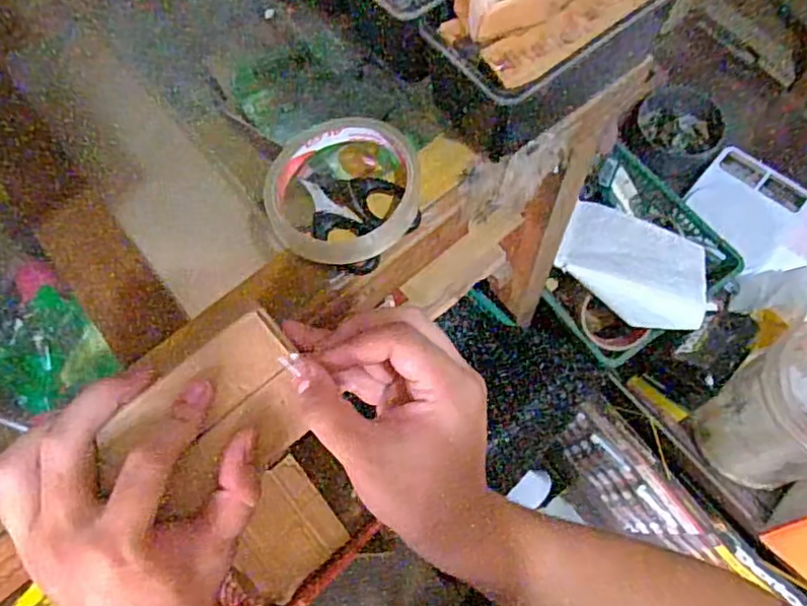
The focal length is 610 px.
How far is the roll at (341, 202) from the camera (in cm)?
35.2
